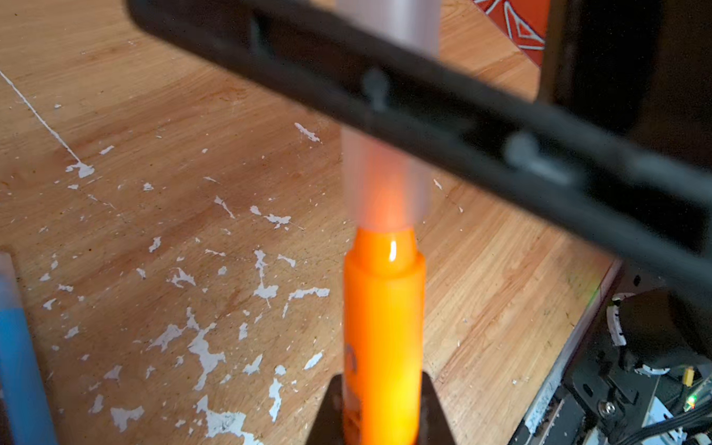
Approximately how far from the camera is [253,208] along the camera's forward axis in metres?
0.296

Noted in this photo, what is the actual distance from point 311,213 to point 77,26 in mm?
263

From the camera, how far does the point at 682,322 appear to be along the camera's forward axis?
0.941ft

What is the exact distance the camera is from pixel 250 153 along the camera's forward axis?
1.032 ft

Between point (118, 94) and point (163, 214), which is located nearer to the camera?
point (163, 214)

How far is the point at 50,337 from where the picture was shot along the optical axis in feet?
0.758

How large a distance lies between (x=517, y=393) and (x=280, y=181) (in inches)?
10.15

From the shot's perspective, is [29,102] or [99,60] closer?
[29,102]

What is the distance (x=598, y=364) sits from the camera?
0.322m

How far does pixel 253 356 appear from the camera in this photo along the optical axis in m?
0.255

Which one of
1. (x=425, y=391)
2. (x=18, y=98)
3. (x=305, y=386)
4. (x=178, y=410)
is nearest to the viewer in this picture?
(x=425, y=391)

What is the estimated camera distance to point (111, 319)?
0.795 feet

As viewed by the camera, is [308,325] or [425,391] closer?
[425,391]

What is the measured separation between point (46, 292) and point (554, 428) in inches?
15.02

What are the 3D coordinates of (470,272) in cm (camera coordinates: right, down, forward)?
(10.7, 4.2, 32.9)

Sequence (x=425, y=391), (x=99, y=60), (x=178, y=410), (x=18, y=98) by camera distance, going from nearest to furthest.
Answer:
(x=425, y=391) → (x=178, y=410) → (x=18, y=98) → (x=99, y=60)

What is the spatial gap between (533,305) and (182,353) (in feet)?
0.963

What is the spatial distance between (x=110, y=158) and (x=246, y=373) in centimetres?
18.5

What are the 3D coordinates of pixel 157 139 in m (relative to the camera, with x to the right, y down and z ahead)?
(-0.163, -0.065, 0.297)

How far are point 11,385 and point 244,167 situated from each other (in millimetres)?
184

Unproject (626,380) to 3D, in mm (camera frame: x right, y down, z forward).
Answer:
(245, 133, 321)

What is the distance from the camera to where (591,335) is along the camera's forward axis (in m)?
0.335

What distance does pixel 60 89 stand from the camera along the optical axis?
0.953ft
